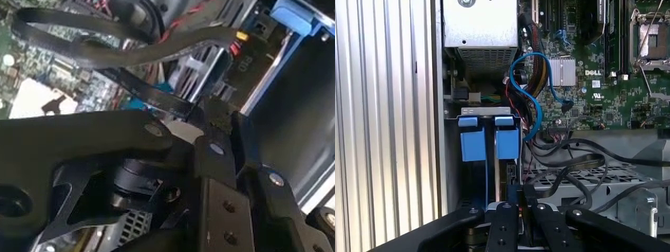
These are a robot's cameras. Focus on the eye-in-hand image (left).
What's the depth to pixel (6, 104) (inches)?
around 13.9 in
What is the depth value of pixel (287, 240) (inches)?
around 3.7 in
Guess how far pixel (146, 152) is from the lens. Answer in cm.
around 10.6 cm
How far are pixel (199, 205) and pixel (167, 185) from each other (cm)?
around 2.2 cm
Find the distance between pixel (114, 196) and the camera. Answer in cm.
around 11.0 cm
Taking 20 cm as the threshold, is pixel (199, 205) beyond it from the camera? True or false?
false
